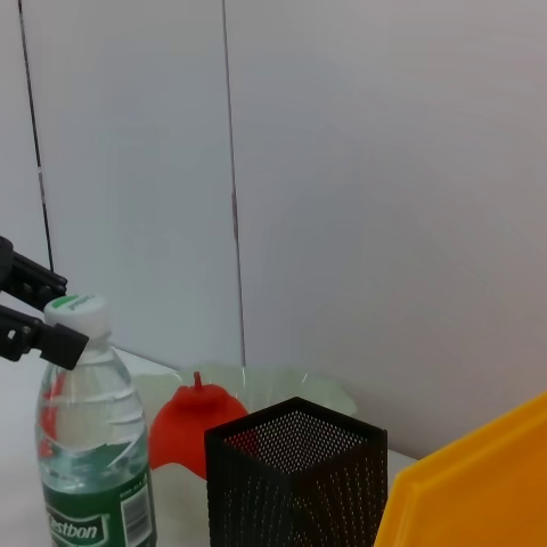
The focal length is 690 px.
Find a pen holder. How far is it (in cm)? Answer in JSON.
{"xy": [327, 501], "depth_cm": 34.3}
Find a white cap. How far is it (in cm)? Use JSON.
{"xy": [76, 316], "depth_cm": 37.0}
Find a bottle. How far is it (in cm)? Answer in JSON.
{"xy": [91, 426], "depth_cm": 37.3}
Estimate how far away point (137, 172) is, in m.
0.801
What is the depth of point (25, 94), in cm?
94.6
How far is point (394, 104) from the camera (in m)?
0.530
